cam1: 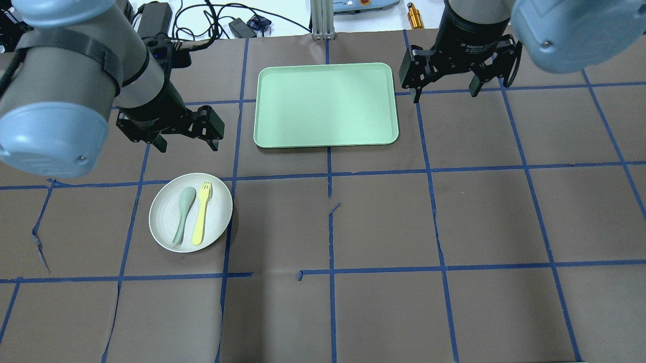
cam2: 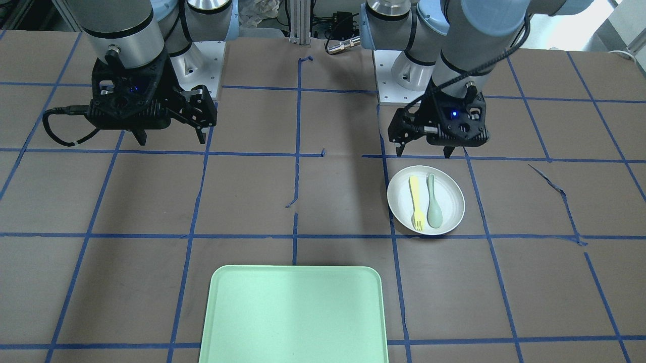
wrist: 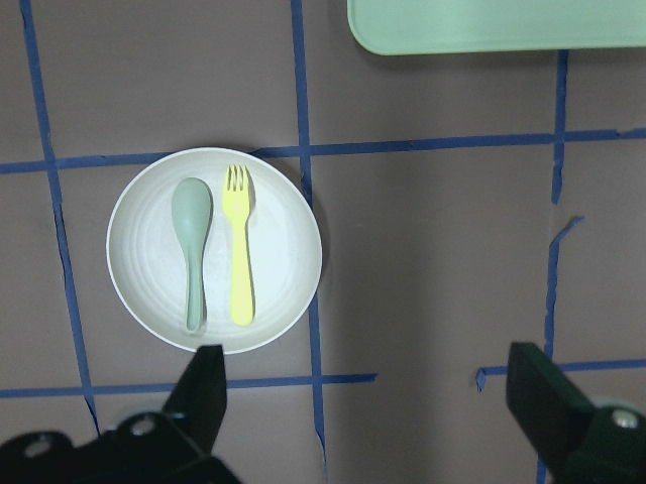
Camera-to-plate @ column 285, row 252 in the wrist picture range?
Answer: 462mm
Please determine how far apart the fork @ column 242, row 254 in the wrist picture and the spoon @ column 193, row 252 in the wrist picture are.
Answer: 47mm
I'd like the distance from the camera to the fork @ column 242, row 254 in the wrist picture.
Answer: 452mm
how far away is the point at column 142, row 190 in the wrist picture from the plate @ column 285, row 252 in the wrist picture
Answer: 144mm
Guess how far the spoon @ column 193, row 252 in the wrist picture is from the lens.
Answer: 454mm
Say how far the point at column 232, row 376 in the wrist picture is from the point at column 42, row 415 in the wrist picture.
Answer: 211mm
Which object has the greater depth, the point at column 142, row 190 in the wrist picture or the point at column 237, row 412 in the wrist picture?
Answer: the point at column 237, row 412 in the wrist picture
